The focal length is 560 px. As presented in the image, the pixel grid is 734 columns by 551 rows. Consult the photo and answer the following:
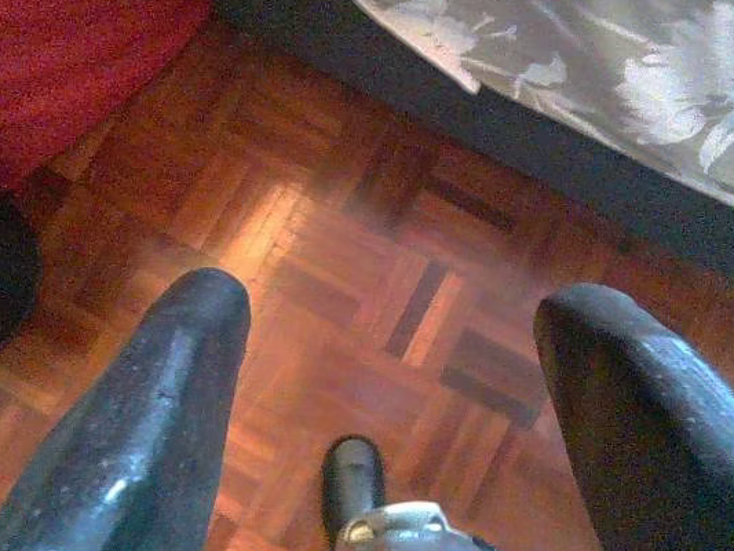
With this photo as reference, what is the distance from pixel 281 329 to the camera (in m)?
0.66

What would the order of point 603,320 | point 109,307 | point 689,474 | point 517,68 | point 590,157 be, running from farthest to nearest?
point 109,307 → point 590,157 → point 517,68 → point 603,320 → point 689,474

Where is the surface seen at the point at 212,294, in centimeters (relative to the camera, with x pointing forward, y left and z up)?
(8.8, 2.5, -0.3)

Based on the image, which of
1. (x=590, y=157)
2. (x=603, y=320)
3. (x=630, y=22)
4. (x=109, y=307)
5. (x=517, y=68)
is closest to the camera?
(x=603, y=320)

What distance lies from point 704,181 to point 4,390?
75.7 centimetres

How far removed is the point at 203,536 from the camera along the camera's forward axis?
0.245 feet

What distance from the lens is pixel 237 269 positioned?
2.180ft

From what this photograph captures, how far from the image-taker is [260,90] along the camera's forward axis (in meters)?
0.69

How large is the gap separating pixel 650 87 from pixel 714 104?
0.151ft

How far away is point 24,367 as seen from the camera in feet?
2.06

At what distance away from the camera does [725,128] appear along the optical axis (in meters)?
0.43

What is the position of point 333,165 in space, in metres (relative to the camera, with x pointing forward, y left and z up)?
(0.688, 0.042, 0.135)

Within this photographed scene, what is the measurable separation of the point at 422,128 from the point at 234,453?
1.486ft

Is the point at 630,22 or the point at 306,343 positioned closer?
the point at 630,22

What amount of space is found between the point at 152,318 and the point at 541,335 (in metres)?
0.07

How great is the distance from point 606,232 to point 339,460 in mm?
433

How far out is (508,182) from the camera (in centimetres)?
70.1

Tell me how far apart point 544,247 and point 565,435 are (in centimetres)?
63.6

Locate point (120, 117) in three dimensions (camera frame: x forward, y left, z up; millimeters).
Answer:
(671, 303, 194)

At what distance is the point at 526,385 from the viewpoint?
0.68 m

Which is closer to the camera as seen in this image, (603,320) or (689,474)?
(689,474)

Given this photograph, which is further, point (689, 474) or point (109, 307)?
point (109, 307)

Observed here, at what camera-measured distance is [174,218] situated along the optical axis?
2.182 feet
